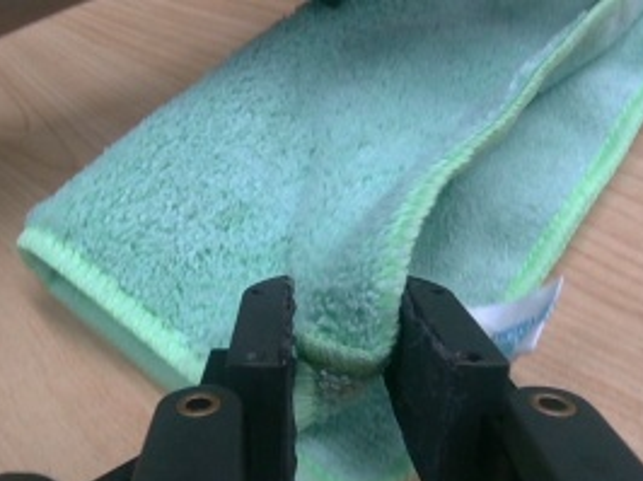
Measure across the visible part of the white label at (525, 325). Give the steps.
Real size: about 1.2 cm
Opposite edges: (517, 301), (533, 347)
Size in the image = sqrt((533 - 517)^2 + (347 - 301)^2) = 49 px
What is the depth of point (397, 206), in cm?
11.3
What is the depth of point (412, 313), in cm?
8.7
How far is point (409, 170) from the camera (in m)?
0.147
